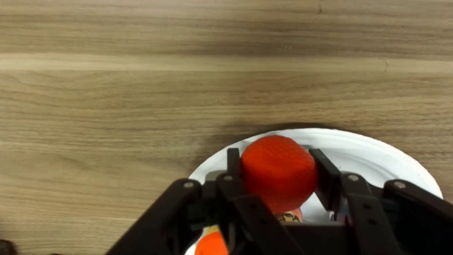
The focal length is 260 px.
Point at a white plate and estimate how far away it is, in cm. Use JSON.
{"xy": [353, 143], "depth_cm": 16.9}
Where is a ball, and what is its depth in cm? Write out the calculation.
Location: (279, 173)
Opposite edges: (249, 145), (308, 198)
Size in the image = sqrt((308 - 249)^2 + (198 - 145)^2) = 79 px
Actual size ≈ 4.4 cm
Distance from the camera = focal length * actual size / size in the image = 260 * 4.4 / 79 = 14.5 cm
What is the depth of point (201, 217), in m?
0.12
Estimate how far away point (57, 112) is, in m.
0.20
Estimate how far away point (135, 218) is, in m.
0.26
